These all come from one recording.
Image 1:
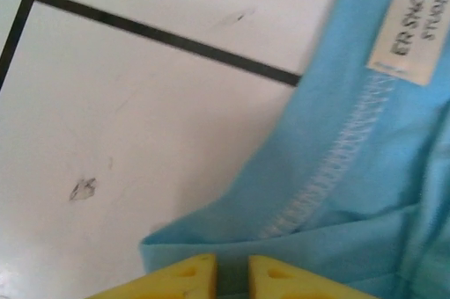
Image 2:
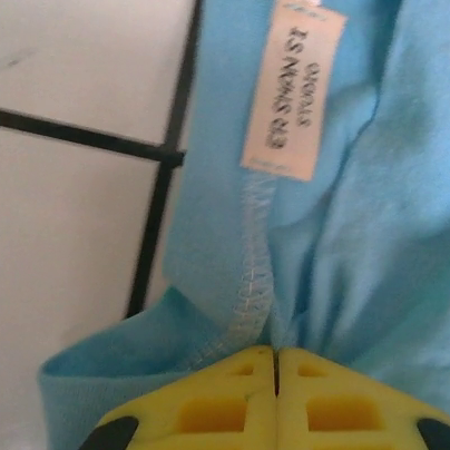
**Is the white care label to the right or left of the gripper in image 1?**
Right.

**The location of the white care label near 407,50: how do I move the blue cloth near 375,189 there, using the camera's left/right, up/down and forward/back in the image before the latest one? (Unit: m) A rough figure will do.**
Right by 0.01 meters, up by 0.04 meters and forward by 0.01 meters.

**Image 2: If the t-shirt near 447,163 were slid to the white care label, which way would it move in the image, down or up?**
Up.

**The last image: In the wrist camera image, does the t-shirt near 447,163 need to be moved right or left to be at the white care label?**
Left.

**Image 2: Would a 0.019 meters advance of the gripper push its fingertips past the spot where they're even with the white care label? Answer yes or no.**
No.

